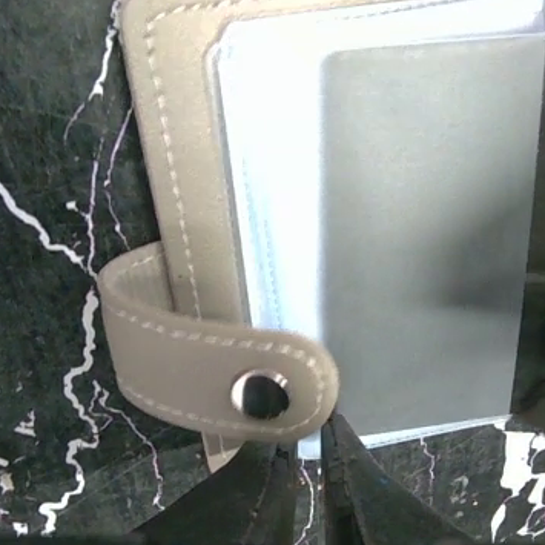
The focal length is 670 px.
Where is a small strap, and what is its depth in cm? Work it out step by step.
Position in the image: (181, 356)
Edge pixels: (100, 294), (315, 431)
Size in the image = √((315 - 100)² + (431 - 294)²) = 255 px
True size ≈ 4.3 cm
Distance = focal length · true size / size in the image = 670 · 4.3 / 255 = 11.3 cm
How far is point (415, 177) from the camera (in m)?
0.119
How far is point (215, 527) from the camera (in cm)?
8.3
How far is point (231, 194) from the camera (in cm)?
11.4
